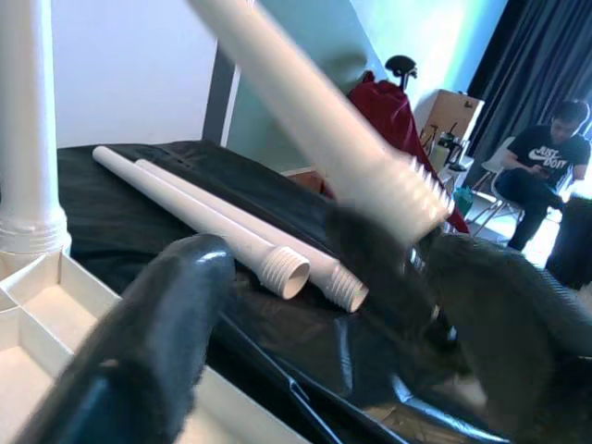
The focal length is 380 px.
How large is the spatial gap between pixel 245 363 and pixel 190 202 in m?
0.231

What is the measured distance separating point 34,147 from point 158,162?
308mm

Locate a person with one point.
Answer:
(542,166)

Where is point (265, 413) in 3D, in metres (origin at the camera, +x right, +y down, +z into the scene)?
(-0.022, 0.116, 0.228)

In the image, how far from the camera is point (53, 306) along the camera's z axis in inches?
10.79

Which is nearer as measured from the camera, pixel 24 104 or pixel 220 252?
pixel 220 252

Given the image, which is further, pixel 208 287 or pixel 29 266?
pixel 29 266

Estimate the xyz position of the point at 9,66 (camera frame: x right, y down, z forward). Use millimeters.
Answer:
(-207, -111, 265)

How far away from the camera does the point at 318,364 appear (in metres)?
0.312

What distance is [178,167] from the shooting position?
0.608 m

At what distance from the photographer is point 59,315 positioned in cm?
26.9

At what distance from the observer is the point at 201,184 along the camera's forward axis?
0.561m

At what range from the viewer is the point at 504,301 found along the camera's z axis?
72 mm

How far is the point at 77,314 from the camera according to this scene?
0.894ft

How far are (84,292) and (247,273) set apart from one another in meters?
0.162

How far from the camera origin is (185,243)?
8.4 cm

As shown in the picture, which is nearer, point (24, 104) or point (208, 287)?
point (208, 287)

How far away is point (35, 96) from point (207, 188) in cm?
28.0
